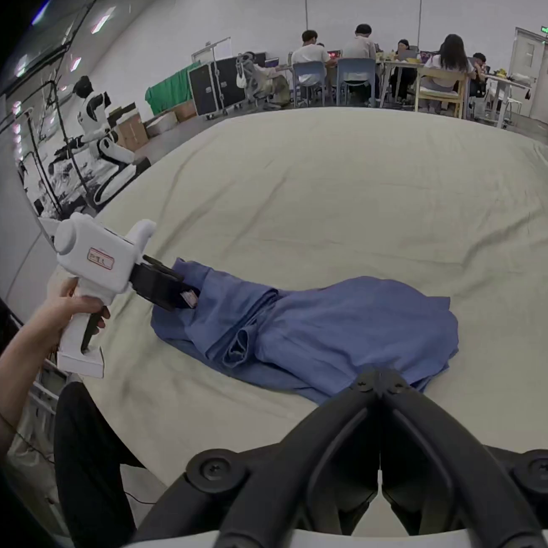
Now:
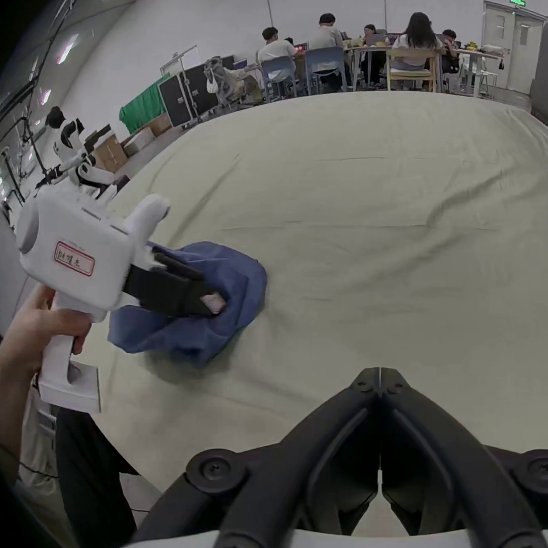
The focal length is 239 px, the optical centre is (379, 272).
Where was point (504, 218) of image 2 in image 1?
[529, 262]
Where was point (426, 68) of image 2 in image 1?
[455, 91]
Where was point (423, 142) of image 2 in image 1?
[457, 175]
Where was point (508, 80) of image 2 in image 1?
[531, 109]
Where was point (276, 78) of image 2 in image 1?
[306, 82]
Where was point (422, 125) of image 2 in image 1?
[456, 156]
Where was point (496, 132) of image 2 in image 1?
[524, 170]
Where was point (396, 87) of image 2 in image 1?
[423, 106]
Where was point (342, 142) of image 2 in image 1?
[379, 164]
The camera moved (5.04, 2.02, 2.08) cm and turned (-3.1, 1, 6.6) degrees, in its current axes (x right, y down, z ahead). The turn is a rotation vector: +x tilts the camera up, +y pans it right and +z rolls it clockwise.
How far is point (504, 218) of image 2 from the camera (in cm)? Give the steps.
Same point in image 1: (529, 262)
Lens distortion: too large to triangulate
Depth by eye ≈ 35.3 cm
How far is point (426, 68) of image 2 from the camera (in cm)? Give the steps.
Same point in image 1: (455, 91)
Lens distortion: too large to triangulate
Depth by eye ≈ 216.6 cm
